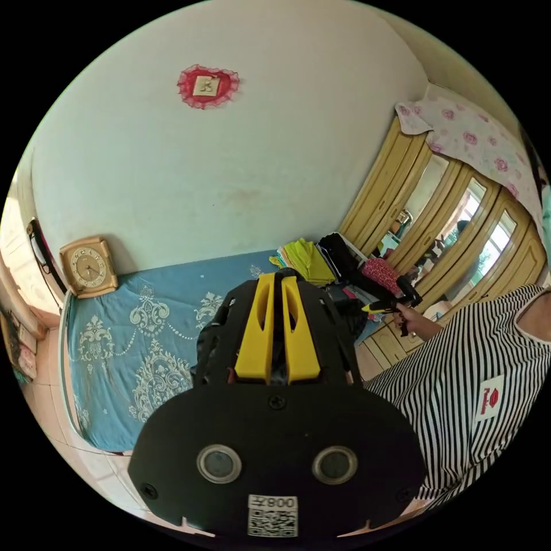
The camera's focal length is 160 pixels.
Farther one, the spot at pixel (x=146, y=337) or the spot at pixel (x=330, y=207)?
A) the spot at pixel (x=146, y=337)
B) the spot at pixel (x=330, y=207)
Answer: B) the spot at pixel (x=330, y=207)
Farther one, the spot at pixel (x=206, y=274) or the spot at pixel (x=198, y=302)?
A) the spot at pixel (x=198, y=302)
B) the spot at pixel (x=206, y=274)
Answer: B) the spot at pixel (x=206, y=274)
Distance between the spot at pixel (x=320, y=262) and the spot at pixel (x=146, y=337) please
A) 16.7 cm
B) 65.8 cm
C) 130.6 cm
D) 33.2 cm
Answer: C) 130.6 cm
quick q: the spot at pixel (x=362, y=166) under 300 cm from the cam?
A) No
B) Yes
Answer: B) Yes
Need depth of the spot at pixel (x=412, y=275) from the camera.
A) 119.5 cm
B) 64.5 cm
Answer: A) 119.5 cm
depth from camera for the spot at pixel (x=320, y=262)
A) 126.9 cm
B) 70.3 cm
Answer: A) 126.9 cm
